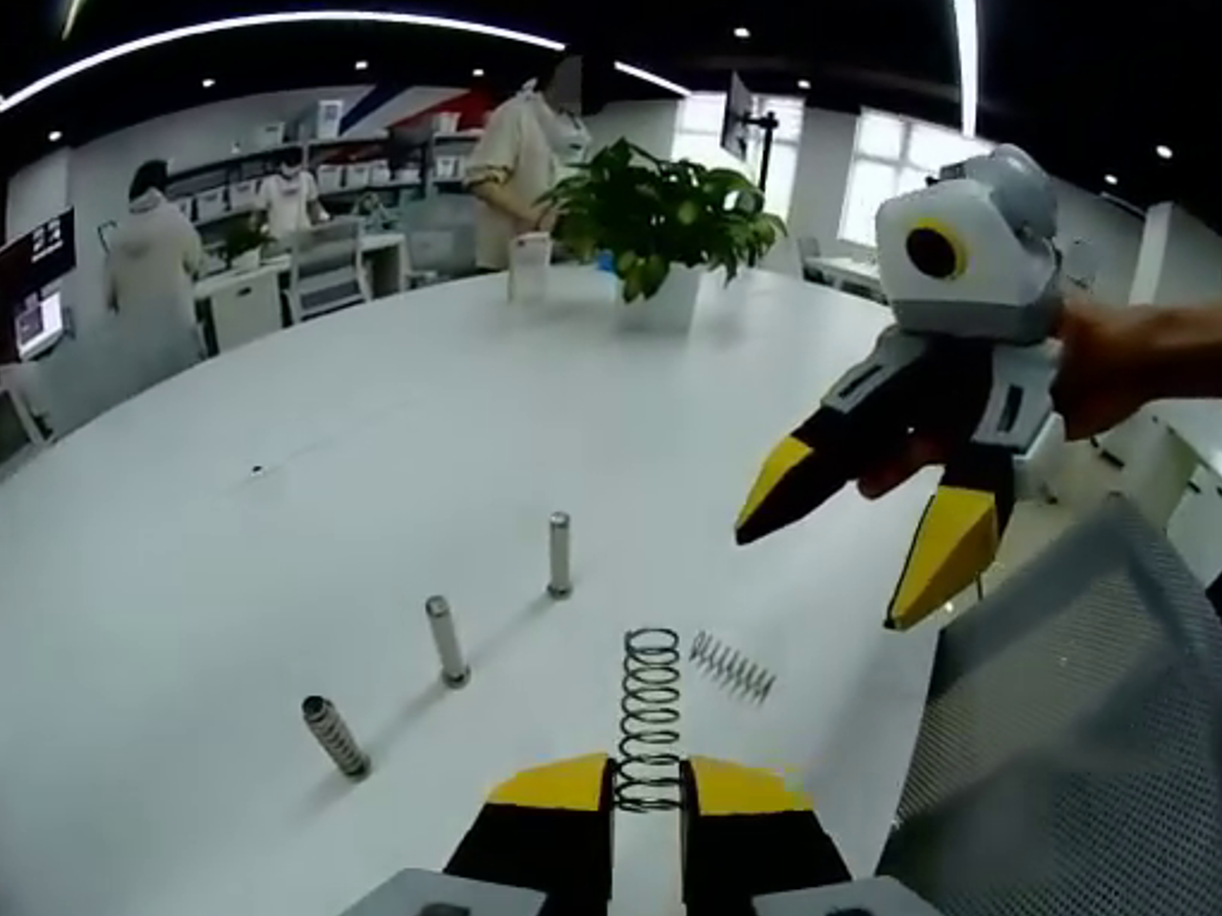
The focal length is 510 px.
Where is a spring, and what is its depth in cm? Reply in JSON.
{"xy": [713, 658], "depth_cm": 28.8}
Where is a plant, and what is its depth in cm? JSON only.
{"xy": [656, 211], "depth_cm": 65.3}
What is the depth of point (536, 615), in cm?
29.9
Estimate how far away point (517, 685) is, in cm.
25.8
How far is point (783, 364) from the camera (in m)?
0.759
